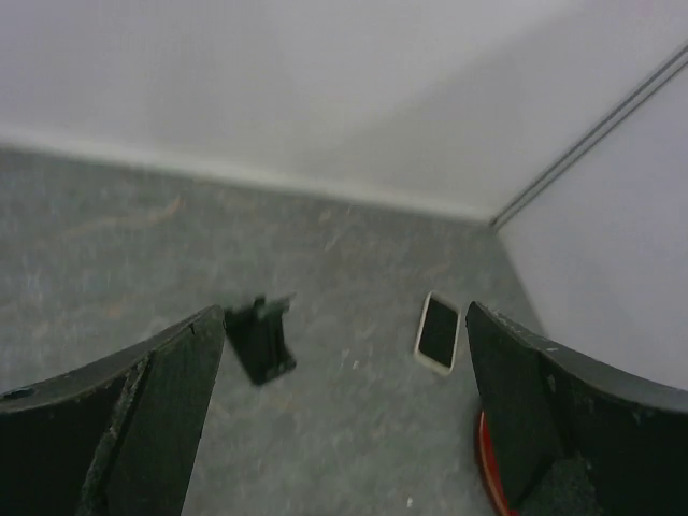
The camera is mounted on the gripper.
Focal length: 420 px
<question>What's the camera depth reading for point (x=63, y=473), in centimetres? No need to be exact. Use a full sentence.</question>
<answer>From the look of it, point (x=63, y=473) is 7 centimetres from the camera.</answer>
<question>Point (x=564, y=460) — depth, in centimetres? No need to be exact. Use a full sentence.</question>
<answer>The range from the camera to point (x=564, y=460) is 8 centimetres.</answer>
<question>Has point (x=192, y=55) got more than 130 centimetres of space between it and the camera? Write 1 for yes and 0 for no.</question>
<answer>0</answer>
<question>please estimate depth for point (x=419, y=36)
In centimetres, please. No need to be exact. Use a full sentence.</question>
<answer>In camera coordinates, point (x=419, y=36) has a depth of 64 centimetres.</answer>
<question>Estimate how far from the lens point (x=372, y=110) is. In centimetres, please. No need to be exact. Use a full sentence.</question>
<answer>Seen from the camera, point (x=372, y=110) lies at a depth of 74 centimetres.</answer>
